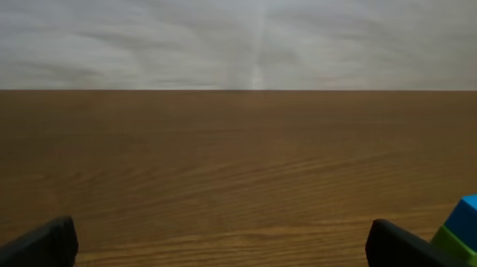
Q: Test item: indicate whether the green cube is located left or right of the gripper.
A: right
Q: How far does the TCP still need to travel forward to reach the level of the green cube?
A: 10.6 cm
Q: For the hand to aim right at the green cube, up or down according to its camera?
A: down
